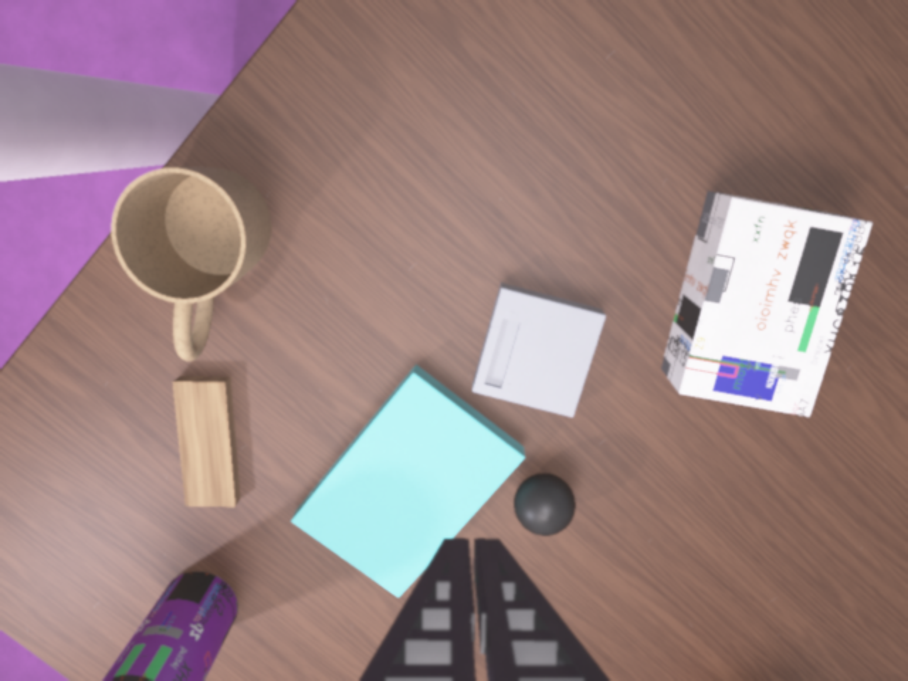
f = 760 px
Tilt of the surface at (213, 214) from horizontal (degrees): 0 degrees
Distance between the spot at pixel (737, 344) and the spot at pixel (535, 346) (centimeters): 11.5 centimeters
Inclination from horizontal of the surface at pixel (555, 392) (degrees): 0 degrees
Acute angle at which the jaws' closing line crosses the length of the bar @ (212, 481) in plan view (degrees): 89 degrees
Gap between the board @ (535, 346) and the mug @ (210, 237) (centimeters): 14.3 centimeters
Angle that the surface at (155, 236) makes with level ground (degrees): 86 degrees
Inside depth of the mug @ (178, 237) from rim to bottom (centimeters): 6.0 centimeters
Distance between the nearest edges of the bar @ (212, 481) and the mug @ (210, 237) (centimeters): 2.8 centimeters
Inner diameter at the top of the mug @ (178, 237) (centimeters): 6.8 centimeters
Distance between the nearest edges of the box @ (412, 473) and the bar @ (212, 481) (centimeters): 3.9 centimeters
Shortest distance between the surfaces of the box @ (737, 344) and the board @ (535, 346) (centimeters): 4.5 centimeters
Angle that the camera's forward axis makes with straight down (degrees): 16 degrees
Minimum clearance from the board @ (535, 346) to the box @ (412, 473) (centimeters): 1.3 centimeters
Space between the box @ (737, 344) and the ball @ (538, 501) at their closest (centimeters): 9.2 centimeters
